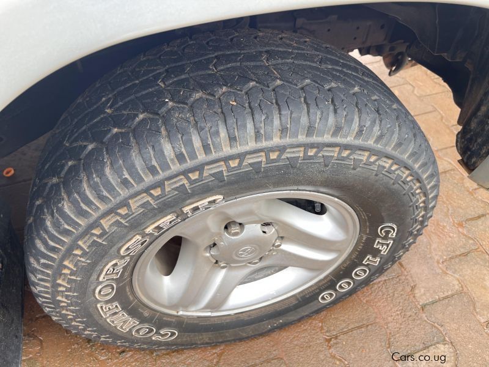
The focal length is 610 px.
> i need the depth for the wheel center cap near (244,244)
115.9 cm
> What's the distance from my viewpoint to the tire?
97.4 cm
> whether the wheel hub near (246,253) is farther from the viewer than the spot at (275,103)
Yes
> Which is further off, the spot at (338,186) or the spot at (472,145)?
The spot at (472,145)
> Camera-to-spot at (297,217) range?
118.5 cm
